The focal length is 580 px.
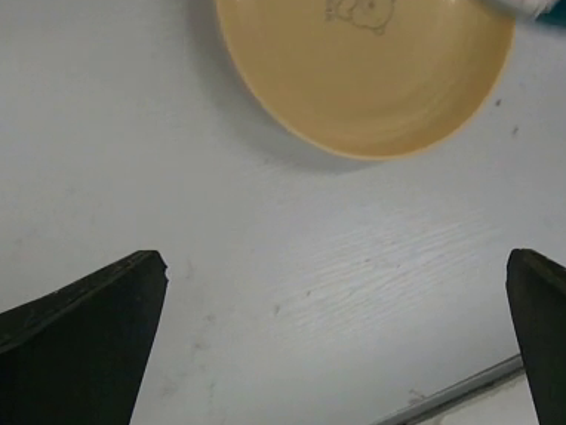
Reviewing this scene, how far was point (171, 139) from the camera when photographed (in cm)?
35.4

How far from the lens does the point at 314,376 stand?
0.41 metres

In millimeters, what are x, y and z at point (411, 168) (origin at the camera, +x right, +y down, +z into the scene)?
(91, -31, 403)

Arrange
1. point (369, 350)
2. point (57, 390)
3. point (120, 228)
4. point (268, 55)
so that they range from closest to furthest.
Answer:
point (57, 390), point (268, 55), point (120, 228), point (369, 350)

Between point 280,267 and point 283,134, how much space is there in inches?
3.46

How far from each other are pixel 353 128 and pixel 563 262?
0.23 m

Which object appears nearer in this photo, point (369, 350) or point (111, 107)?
point (111, 107)

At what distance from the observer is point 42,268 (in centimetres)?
34.9

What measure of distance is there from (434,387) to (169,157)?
0.27 meters

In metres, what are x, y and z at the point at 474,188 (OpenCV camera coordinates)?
(0.144, -0.018, 0.421)

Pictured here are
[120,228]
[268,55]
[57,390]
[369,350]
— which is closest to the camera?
[57,390]

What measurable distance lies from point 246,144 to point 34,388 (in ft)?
0.91

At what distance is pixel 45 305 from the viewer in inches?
4.38

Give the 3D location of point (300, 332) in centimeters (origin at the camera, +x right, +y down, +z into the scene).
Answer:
(1.3, 8.2, 40.2)

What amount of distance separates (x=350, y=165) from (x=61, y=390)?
301 millimetres

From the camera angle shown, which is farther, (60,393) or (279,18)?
(279,18)

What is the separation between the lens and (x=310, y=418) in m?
0.42

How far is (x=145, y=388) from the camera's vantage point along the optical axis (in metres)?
0.38

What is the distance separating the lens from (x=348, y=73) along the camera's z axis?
1.164ft

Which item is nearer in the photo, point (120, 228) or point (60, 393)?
point (60, 393)

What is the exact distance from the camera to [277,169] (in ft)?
1.23

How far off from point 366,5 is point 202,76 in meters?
0.11

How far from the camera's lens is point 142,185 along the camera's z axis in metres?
0.35
